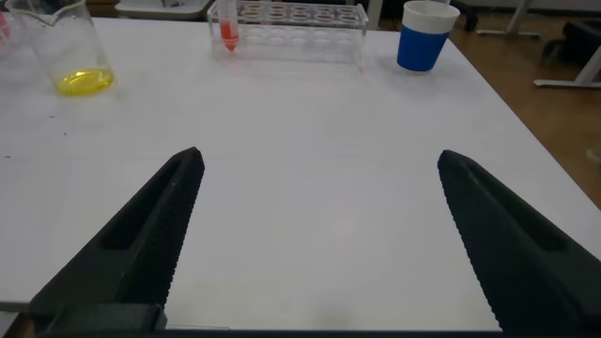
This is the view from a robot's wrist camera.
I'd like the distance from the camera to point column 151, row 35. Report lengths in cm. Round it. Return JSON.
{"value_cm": 57}
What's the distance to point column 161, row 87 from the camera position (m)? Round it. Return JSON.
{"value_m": 0.43}
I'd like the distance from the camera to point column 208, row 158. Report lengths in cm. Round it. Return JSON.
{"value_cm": 33}
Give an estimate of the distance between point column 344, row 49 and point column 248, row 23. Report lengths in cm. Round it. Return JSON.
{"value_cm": 16}
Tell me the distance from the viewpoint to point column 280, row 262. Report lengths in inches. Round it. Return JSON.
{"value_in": 10}
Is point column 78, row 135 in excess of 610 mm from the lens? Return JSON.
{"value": false}
